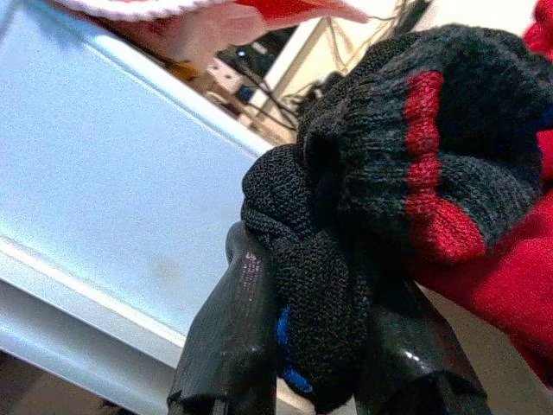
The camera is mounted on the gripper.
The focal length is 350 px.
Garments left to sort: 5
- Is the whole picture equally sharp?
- No, the background is blurrier than the items close to the camera, and the image looks grainy.
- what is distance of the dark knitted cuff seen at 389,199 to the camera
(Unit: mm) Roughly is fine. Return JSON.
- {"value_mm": 58}
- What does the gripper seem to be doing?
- It seems to be picking up or carrying a knitted fabric item between its fingers.
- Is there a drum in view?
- No, there isn't one.
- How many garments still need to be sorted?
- There are 5 garments left to sort.
